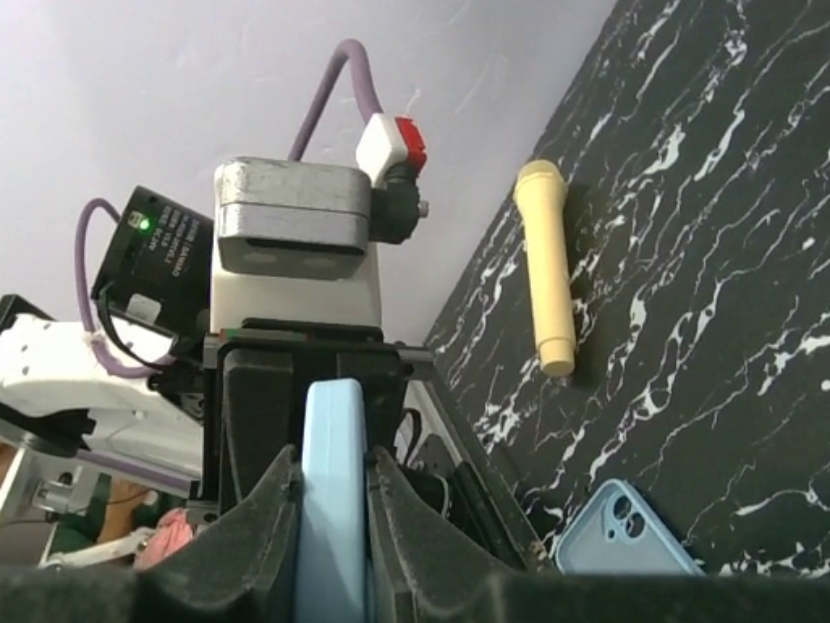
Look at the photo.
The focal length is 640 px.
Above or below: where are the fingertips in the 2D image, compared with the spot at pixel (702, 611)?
above
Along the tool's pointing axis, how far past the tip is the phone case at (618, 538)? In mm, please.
100mm
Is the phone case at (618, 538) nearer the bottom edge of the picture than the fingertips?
yes
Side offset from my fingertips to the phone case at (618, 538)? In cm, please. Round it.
18cm right
